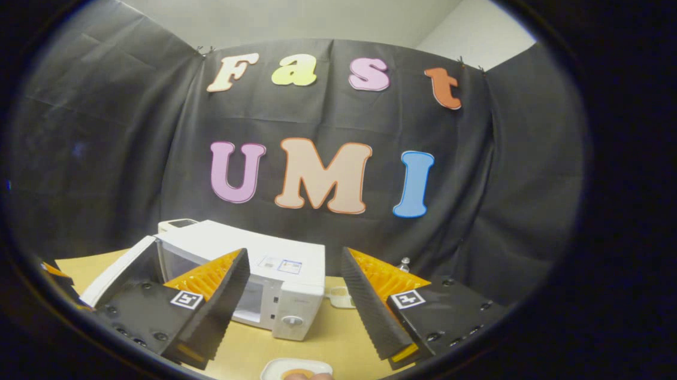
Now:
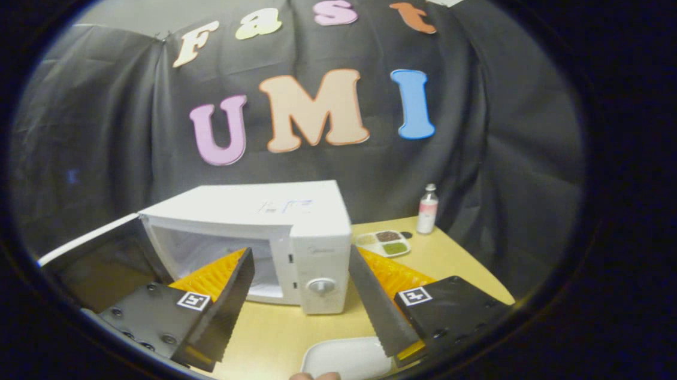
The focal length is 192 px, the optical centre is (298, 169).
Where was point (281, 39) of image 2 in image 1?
[312, 95]
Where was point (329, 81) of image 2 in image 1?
[344, 153]
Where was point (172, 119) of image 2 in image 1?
[193, 142]
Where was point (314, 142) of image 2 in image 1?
[316, 205]
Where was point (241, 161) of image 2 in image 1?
[248, 204]
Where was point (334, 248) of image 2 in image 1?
[309, 301]
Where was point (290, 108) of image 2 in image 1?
[303, 171]
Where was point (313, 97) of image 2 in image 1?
[325, 166]
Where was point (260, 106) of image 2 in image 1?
[276, 161]
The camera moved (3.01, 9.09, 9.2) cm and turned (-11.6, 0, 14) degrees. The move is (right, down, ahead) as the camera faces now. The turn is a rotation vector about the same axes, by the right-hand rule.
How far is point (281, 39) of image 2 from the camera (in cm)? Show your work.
Match in image 1: (312, 95)
Lens distortion: too large to triangulate
Estimated depth ≈ 62.5 cm
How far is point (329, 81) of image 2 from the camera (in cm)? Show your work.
Match in image 1: (344, 153)
Lens distortion: too large to triangulate
Estimated depth ≈ 62.9 cm
